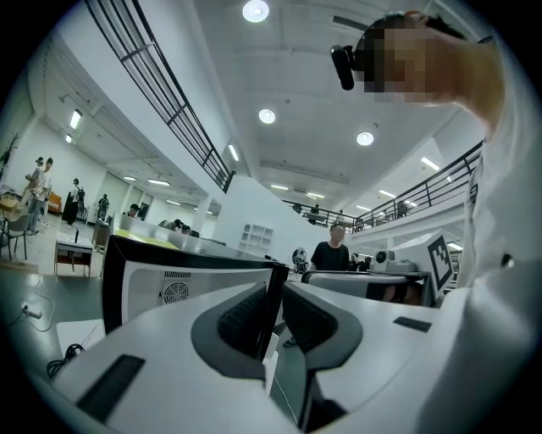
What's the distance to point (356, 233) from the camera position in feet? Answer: Its depth is about 15.4 feet.
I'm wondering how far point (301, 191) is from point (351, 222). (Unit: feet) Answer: It comes to 9.6 feet.
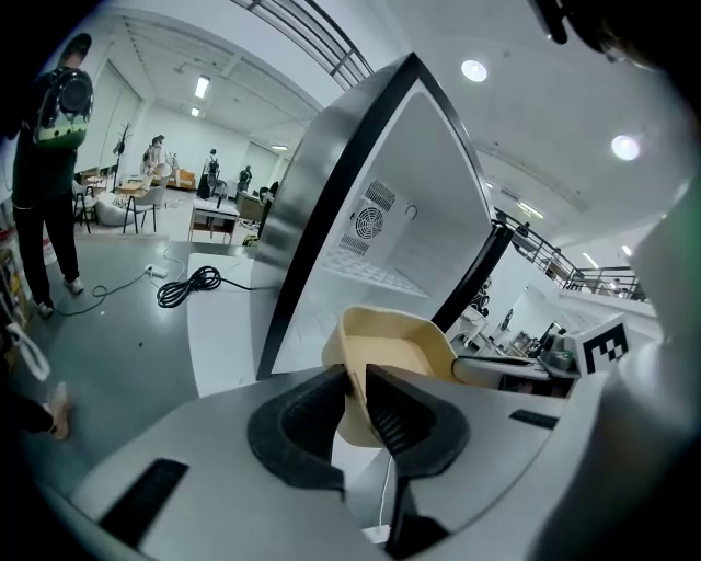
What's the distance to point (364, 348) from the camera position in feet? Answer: Its depth is about 0.5 feet.
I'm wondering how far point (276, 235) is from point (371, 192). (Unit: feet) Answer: It comes to 0.8 feet.
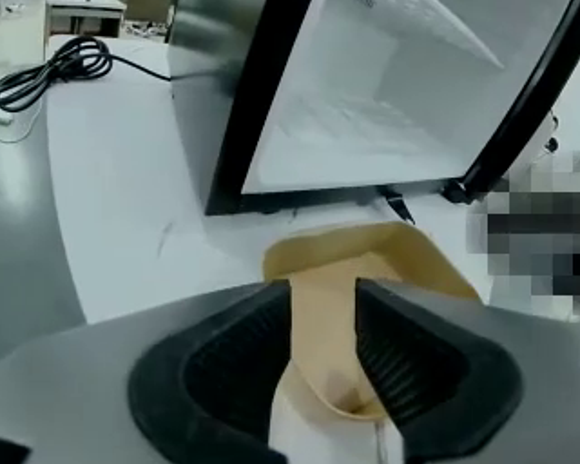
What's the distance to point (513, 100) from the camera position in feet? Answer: Its depth is about 0.9 feet.
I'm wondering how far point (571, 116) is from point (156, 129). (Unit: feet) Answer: It comes to 13.0 feet.
